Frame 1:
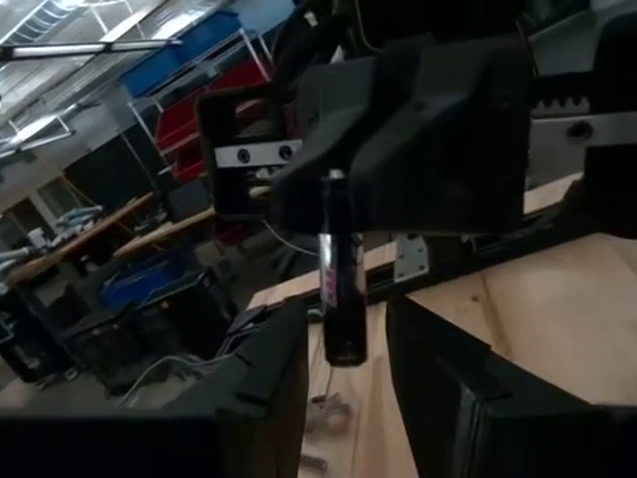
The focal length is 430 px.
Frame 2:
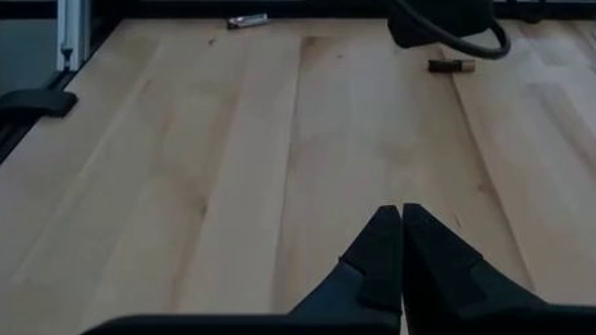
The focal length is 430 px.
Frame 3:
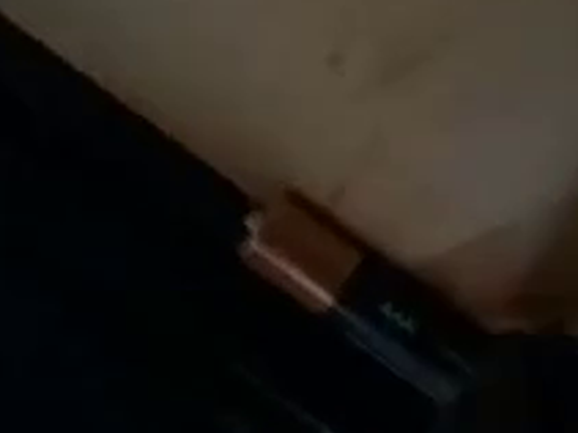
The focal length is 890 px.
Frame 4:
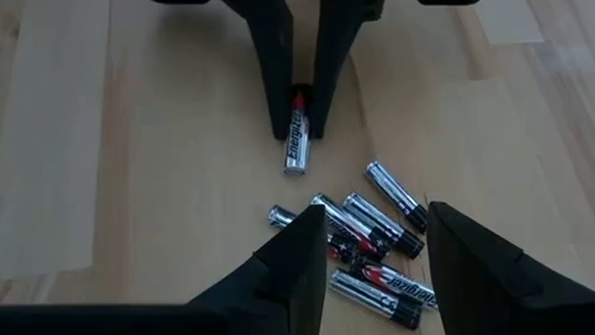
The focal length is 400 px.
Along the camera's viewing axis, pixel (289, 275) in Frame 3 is 0.1 m out.
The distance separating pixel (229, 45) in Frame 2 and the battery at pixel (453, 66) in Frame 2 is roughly 0.2 m.
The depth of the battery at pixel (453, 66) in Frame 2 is 0.4 m.
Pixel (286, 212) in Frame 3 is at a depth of 0.1 m.
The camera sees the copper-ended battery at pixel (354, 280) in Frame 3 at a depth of 0.1 m.
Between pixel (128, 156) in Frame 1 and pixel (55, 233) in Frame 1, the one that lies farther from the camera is pixel (128, 156) in Frame 1.
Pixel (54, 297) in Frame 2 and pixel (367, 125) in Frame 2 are 0.2 m apart.
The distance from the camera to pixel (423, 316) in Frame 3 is 0.1 m.
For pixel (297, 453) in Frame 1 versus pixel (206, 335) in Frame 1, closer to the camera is pixel (297, 453) in Frame 1.
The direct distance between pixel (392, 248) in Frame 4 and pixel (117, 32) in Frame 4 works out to 0.2 m.
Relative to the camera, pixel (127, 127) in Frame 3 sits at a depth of 0.1 m.
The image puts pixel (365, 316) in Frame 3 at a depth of 0.1 m.
